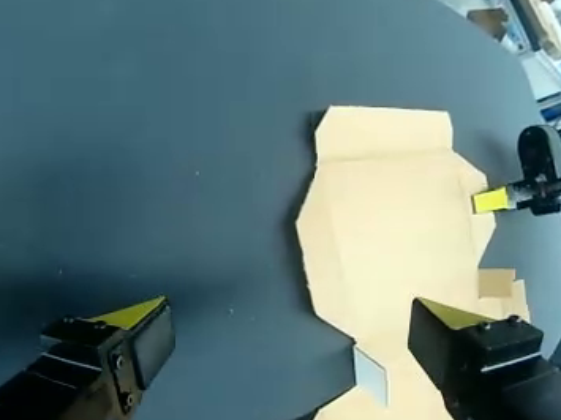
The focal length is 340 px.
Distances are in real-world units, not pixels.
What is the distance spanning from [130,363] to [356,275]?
196 millimetres

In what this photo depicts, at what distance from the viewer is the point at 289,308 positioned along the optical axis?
0.219m

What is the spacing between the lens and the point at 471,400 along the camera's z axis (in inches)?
2.48

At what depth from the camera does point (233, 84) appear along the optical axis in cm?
22.3

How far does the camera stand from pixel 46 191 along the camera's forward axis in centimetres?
15.5

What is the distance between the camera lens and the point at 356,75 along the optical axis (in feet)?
0.933

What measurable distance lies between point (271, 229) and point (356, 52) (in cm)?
19.6

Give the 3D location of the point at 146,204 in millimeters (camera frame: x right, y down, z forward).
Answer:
(-79, -2, 184)

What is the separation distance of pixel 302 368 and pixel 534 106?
30.56 inches

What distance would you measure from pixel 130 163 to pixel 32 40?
0.118 meters

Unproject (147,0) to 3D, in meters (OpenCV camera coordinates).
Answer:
(-0.101, -0.154, 0.198)

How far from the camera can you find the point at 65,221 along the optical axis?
0.160m

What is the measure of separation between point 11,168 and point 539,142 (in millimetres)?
513

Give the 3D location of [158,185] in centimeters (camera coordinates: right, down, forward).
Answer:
(-7.3, -1.4, 18.9)

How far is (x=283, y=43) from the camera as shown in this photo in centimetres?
25.0

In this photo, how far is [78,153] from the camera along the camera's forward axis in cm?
16.7

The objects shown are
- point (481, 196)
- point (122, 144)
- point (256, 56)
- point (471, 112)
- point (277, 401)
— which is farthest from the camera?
point (471, 112)

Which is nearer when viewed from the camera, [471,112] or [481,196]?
[481,196]

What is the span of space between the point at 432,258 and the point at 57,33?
1.200ft

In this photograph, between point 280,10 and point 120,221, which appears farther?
point 280,10

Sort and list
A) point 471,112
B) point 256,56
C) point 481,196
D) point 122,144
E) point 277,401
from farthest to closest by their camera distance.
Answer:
point 471,112 > point 481,196 > point 256,56 > point 277,401 > point 122,144

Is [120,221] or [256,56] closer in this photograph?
[120,221]

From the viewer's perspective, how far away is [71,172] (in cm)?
16.5
